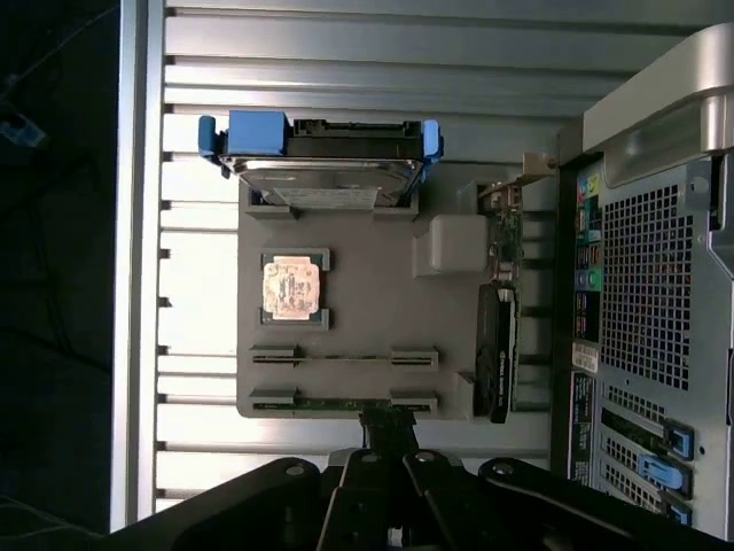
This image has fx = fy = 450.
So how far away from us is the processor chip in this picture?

34.8 cm

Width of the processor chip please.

4.3 cm

